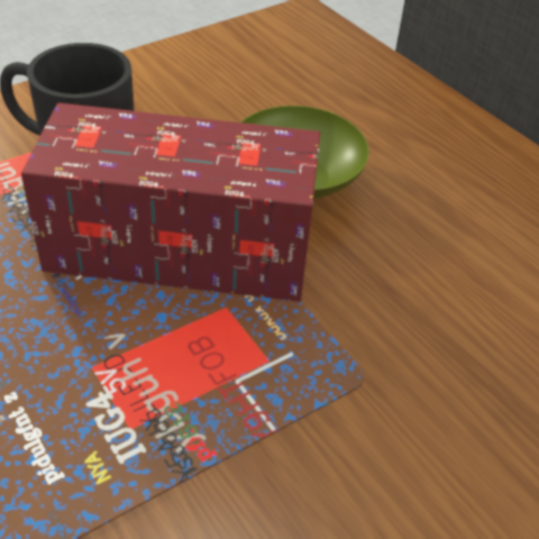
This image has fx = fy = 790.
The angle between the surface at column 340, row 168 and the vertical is 56°.
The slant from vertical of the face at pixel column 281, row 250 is 0°.
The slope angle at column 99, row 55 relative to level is 90°.
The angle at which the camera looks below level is 45°.
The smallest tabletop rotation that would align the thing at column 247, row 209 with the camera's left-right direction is 6°.
